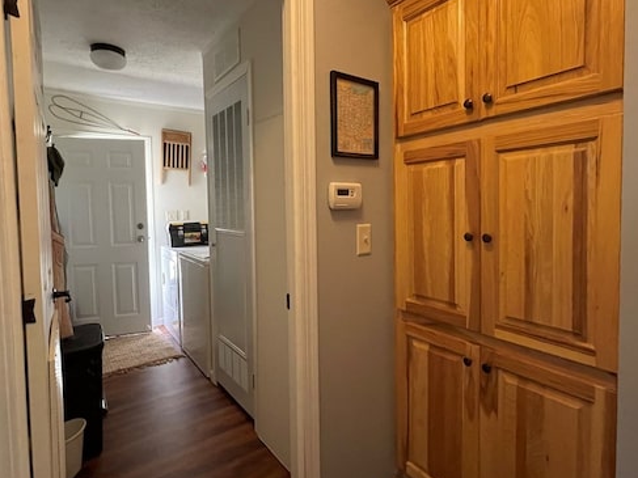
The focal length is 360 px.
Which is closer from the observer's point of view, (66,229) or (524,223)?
(524,223)

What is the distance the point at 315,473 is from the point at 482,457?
596mm

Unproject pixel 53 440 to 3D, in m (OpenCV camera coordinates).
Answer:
(-0.67, 0.51, 0.92)

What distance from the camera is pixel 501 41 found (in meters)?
1.12

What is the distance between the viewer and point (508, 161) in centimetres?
115

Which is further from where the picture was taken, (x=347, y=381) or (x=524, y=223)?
(x=347, y=381)

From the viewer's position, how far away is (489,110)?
46.2 inches

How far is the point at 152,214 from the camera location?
3.95 m

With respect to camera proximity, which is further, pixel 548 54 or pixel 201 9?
pixel 201 9

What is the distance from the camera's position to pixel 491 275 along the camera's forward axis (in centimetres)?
122

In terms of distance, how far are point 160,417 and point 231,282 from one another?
0.96 metres

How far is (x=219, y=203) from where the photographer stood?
241cm

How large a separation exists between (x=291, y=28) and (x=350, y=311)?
1065mm

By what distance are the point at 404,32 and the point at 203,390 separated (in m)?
2.58

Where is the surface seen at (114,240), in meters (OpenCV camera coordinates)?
(-2.13, 0.01, 3.69)

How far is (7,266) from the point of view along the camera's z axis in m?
0.76

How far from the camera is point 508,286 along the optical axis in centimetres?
119

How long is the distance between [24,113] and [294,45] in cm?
82

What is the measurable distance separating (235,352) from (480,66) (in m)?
2.08

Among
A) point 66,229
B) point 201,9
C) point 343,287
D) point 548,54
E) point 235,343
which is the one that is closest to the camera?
point 548,54

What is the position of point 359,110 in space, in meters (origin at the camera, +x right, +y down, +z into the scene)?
(0.16, -0.50, 1.38)

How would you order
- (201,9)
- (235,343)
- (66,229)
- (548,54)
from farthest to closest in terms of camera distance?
1. (66,229)
2. (235,343)
3. (201,9)
4. (548,54)

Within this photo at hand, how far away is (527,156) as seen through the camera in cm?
110
